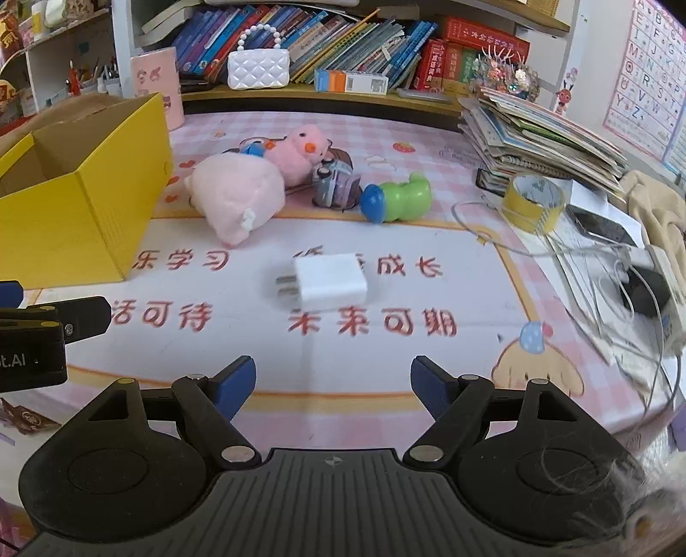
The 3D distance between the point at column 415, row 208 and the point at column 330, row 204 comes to 9cm.
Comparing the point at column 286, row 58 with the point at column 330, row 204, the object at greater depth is the point at column 286, row 58.
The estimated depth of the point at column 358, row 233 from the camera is 32cm.
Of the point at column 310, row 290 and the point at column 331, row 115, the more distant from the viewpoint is the point at column 331, row 115.
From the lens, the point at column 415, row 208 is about 32cm away.
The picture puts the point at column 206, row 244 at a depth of 30cm.
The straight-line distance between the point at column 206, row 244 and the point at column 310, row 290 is 13cm.
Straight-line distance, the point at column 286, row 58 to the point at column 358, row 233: 46cm.
